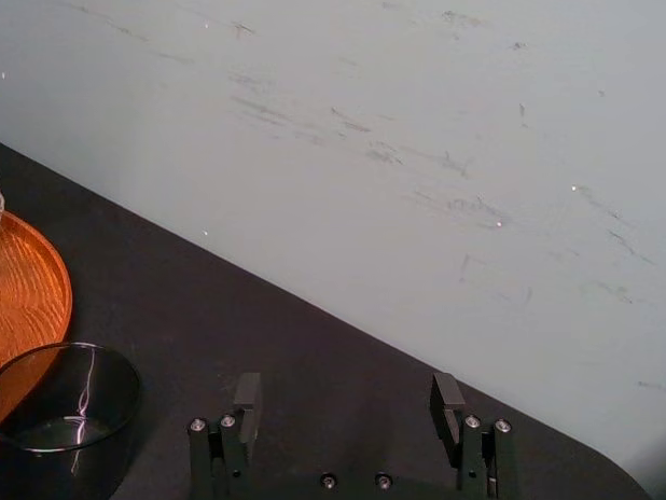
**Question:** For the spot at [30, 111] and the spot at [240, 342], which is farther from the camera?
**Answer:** The spot at [30, 111]

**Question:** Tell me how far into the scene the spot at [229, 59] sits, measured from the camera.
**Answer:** 393 millimetres

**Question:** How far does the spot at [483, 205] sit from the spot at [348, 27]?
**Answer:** 186 millimetres

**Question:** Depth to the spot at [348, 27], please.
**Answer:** 353 millimetres

